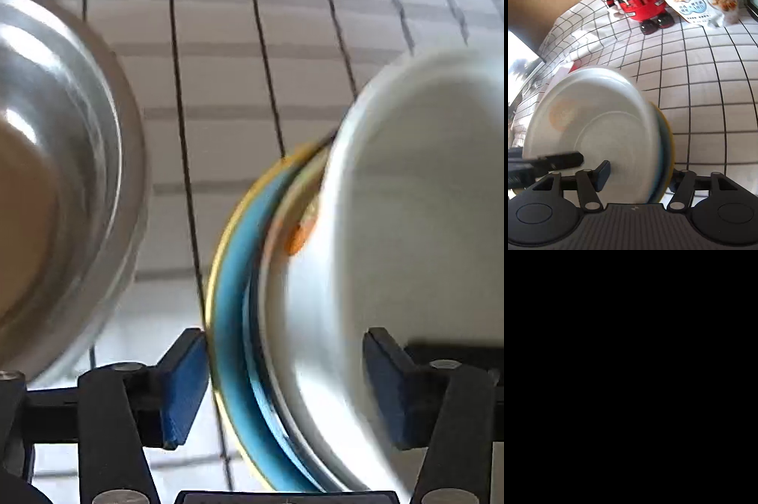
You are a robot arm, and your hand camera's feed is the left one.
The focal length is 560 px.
> which of the large white bowl at x=492, y=192 and pixel x=229, y=431 does the camera see from farther away
Pixel x=229, y=431.
> Which sits further from the lens, pixel x=196, y=499 or pixel x=131, y=308?
Pixel x=131, y=308.
> Is pixel x=181, y=232 at a shallower depth than pixel x=480, y=80?
Nope.
> What distance separates pixel x=350, y=91 from the camera?
29.3 cm.
> What's the camera depth reading for pixel x=196, y=286?
24.1 cm.
